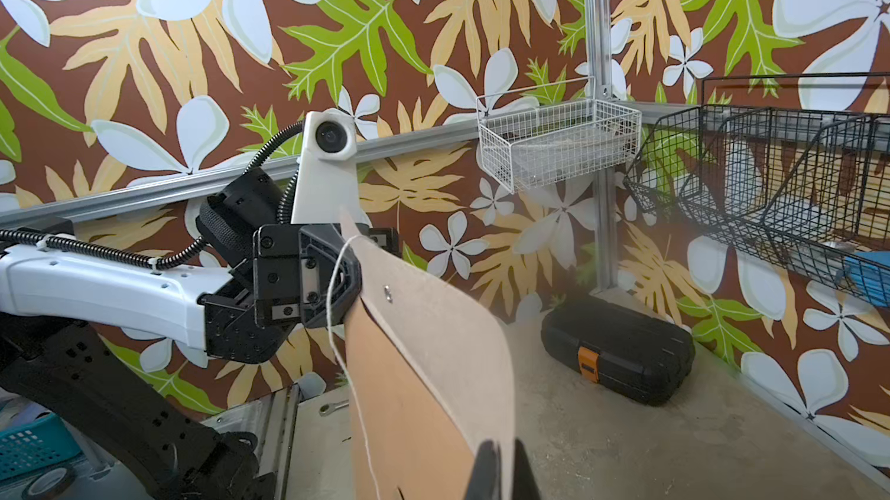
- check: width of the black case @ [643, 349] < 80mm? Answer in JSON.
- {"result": false}
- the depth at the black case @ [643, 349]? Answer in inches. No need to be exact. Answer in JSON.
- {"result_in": 26}
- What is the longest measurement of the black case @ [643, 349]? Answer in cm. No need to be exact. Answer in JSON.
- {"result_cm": 25}
